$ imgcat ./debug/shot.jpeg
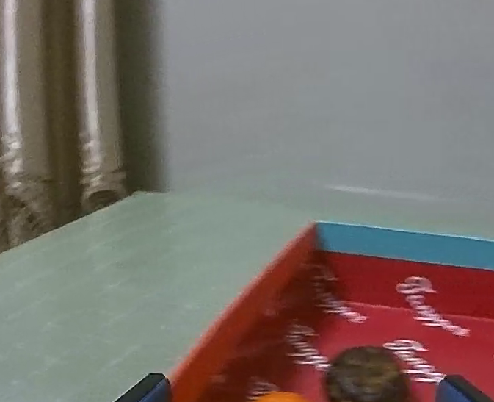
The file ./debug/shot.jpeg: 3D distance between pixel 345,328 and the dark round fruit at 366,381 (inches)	3.9
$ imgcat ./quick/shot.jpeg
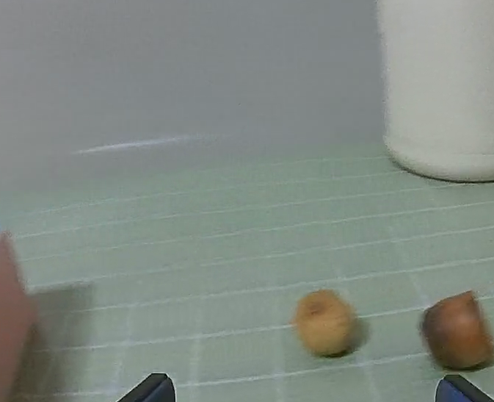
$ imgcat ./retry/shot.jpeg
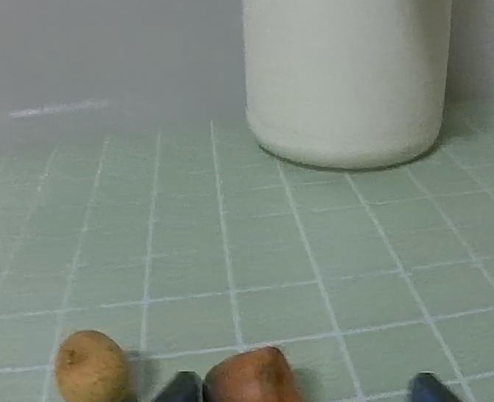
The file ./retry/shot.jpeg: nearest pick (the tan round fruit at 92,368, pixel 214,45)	tan round fruit at 92,368
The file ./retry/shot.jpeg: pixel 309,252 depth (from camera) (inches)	9.9
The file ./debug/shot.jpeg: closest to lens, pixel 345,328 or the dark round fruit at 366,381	dark round fruit at 366,381
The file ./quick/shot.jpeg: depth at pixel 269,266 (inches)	12.0
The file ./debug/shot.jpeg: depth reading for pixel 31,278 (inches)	17.2
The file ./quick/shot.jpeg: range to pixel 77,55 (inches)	18.7
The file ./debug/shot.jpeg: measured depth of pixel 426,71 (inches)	22.5
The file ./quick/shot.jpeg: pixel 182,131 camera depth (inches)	19.6
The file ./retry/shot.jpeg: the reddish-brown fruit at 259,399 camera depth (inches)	5.7
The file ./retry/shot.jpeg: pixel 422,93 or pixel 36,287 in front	pixel 36,287
